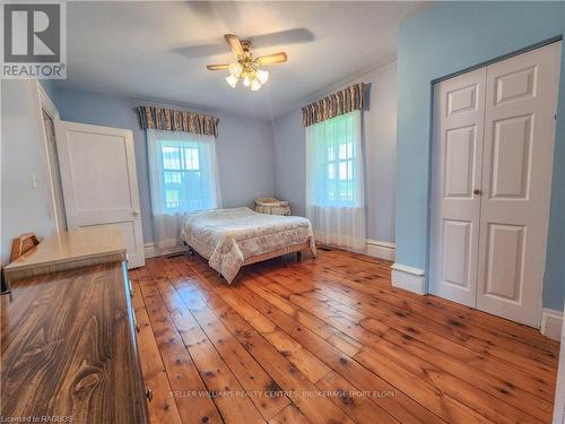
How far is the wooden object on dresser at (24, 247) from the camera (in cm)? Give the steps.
Endpoints: (9, 259), (39, 240)
True size: about 19.1 cm
Size in the image = sqrt((39 - 9)^2 + (259 - 240)^2) = 36 px
Focal length: about 230 px
Depth = focal length * true size / size in the image = 230 * 19.1 / 36 = 122.0 cm
